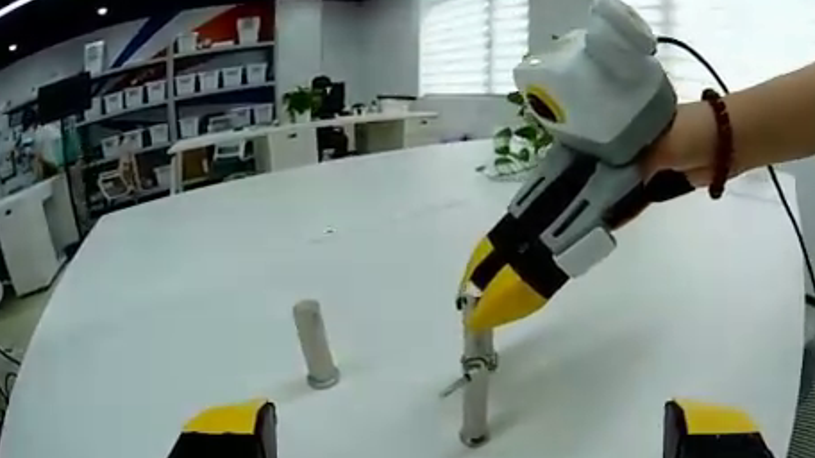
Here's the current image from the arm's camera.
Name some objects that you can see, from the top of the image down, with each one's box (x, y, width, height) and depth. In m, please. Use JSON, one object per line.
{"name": "white storage bin", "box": [175, 73, 22, 24], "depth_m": 3.584}
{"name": "white desk", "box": [168, 111, 270, 82], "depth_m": 2.676}
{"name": "white cabinet", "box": [259, 127, 59, 45], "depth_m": 2.716}
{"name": "white cylinder", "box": [293, 301, 47, 87], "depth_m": 0.231}

